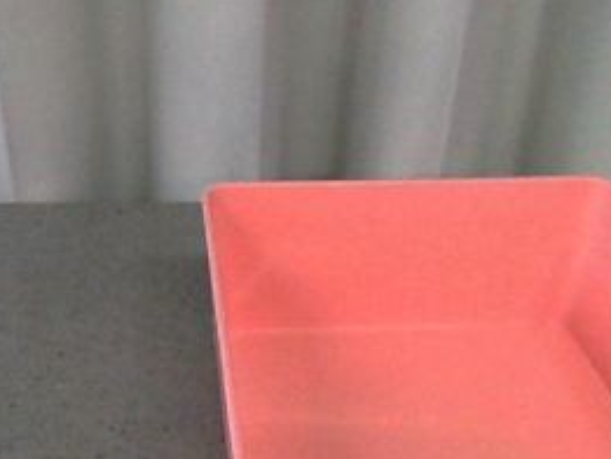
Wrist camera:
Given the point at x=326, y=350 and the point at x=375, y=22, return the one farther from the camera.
the point at x=375, y=22
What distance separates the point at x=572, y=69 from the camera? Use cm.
around 73.2 centimeters
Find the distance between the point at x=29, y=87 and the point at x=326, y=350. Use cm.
around 29.1 centimeters
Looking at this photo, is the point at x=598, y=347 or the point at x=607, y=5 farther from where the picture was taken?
the point at x=607, y=5
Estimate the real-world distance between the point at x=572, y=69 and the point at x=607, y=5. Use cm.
around 5.4 centimeters
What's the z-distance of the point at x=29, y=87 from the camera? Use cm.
around 66.3 centimeters
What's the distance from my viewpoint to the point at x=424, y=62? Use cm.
around 69.0 centimeters
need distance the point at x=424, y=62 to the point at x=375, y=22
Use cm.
around 4.7 centimeters
